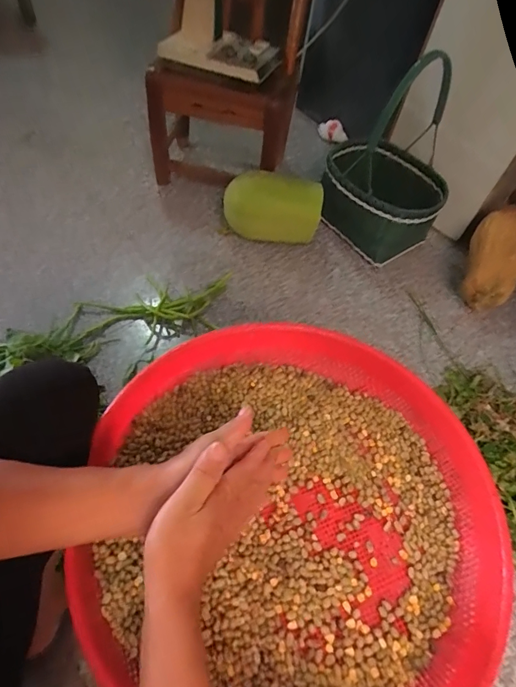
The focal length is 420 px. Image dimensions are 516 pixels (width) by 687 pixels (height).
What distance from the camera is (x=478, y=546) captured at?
0.48m

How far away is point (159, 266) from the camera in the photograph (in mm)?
1049

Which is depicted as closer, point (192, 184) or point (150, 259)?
point (150, 259)

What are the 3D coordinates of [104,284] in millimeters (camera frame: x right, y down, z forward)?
(-365, -139, 991)

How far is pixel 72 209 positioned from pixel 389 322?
2.838ft

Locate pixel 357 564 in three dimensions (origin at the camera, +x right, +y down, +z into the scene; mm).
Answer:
(113, 251, 472)

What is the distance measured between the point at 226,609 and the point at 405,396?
35.0 cm

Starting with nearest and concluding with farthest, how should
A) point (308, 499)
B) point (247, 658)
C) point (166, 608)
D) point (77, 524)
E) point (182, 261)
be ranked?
point (166, 608) → point (77, 524) → point (247, 658) → point (308, 499) → point (182, 261)

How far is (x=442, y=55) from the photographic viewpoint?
34.53 inches

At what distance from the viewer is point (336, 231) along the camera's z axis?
3.774ft

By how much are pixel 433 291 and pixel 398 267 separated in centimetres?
11.0

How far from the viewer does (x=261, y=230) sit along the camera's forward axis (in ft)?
3.51

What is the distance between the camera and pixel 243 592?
438mm

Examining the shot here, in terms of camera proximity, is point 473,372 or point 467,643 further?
point 473,372

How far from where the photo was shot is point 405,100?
1038mm

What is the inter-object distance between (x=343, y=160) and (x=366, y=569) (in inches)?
37.88

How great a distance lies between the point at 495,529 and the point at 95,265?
2.935ft

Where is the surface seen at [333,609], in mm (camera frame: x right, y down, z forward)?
(80, 283, 444)

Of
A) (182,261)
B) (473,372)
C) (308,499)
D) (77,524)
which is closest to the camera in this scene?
(77,524)

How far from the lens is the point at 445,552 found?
49.0 centimetres

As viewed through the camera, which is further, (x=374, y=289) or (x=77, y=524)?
(x=374, y=289)

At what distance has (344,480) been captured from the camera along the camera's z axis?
52.5 centimetres

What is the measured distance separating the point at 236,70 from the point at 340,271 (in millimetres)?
520
